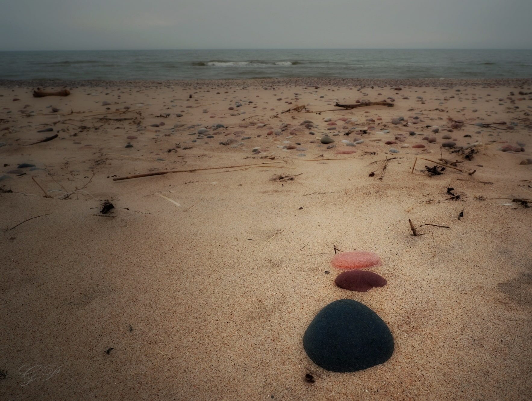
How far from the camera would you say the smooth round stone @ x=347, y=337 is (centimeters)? 37.3
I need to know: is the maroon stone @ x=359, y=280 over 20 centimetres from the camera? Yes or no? Yes.
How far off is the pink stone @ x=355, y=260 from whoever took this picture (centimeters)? 50.9
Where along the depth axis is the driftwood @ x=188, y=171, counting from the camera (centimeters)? 86.7
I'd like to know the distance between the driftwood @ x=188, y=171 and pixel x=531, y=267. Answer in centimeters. 71.6
